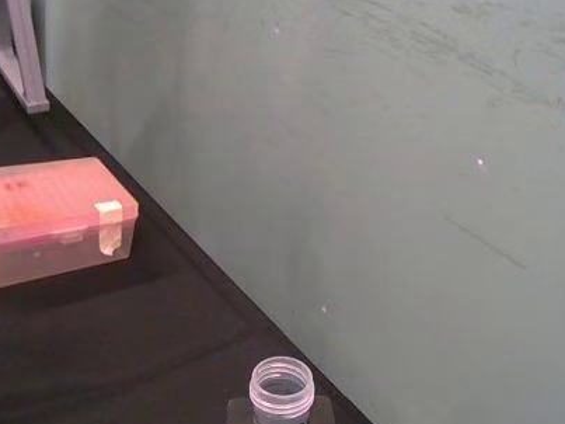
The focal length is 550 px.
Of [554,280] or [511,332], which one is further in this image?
[511,332]

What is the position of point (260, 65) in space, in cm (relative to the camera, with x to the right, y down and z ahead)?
(-3.8, -24.3, 92.0)

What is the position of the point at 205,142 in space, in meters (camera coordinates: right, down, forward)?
(-0.152, -0.136, 1.080)

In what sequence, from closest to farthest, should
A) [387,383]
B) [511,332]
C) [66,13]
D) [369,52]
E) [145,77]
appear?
[511,332] → [369,52] → [387,383] → [145,77] → [66,13]

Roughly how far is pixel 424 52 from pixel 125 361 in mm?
528

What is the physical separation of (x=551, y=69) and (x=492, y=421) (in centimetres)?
44.5

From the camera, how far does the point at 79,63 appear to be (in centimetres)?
145.2

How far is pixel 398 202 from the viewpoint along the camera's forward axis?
77.2 cm

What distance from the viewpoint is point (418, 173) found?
0.740 meters

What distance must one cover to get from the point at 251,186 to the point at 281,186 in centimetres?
7.8

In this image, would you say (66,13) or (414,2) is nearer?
(414,2)

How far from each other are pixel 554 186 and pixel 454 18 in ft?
0.739

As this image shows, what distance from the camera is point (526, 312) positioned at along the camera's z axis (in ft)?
2.175

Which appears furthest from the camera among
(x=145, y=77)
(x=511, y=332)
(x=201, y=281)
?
(x=145, y=77)

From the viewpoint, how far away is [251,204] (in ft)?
3.311

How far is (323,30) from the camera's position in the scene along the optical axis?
81.0 centimetres

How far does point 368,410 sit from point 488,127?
49.5cm

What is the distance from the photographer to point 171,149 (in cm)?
117.5

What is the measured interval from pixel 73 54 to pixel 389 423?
3.965 feet

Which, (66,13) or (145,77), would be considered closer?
(145,77)

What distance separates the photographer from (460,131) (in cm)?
68.3

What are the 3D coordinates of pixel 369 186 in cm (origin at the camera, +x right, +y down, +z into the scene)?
(12.4, -3.7, 80.4)

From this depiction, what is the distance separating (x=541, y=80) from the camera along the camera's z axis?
60.2 cm
